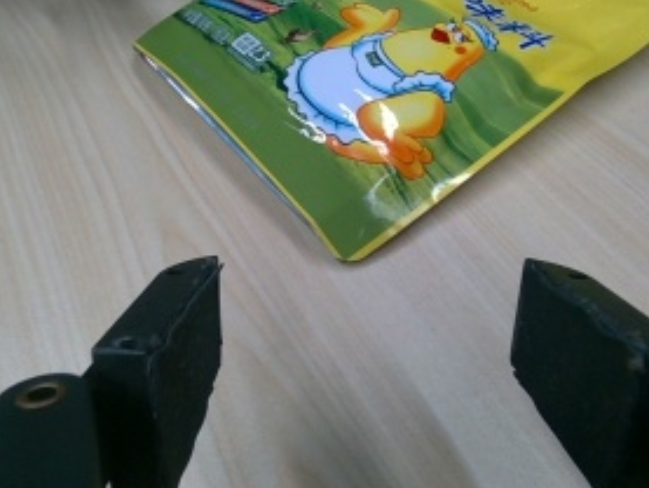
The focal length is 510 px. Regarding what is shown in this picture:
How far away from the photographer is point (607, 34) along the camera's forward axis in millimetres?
197

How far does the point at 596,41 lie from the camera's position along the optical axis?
0.194 meters

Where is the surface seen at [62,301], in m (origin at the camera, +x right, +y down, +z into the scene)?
(-0.079, 0.017, 0.152)

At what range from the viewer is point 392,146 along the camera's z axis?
6.37 inches

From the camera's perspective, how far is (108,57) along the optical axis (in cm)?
21.9

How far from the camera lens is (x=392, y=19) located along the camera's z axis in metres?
0.188

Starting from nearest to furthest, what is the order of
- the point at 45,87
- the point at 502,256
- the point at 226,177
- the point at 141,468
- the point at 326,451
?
the point at 141,468, the point at 326,451, the point at 502,256, the point at 226,177, the point at 45,87

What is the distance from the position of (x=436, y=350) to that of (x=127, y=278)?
9.5cm

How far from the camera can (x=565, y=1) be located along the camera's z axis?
0.686ft

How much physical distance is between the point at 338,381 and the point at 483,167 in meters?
0.091

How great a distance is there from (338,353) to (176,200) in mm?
78

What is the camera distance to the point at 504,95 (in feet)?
0.573

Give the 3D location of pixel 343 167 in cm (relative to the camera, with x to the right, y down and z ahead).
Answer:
(0.6, -2.3, 15.8)

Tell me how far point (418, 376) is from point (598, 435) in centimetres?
6.5

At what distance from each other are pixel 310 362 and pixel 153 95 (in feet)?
0.427

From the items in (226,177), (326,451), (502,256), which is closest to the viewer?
(326,451)

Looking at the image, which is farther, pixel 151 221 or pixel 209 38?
pixel 209 38

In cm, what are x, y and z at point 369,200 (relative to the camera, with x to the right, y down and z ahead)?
(1.4, -1.3, 15.6)

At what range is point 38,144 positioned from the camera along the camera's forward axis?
190 mm

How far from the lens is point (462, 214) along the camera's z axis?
0.548ft

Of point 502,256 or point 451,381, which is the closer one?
point 451,381

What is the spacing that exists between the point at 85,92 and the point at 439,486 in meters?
0.193
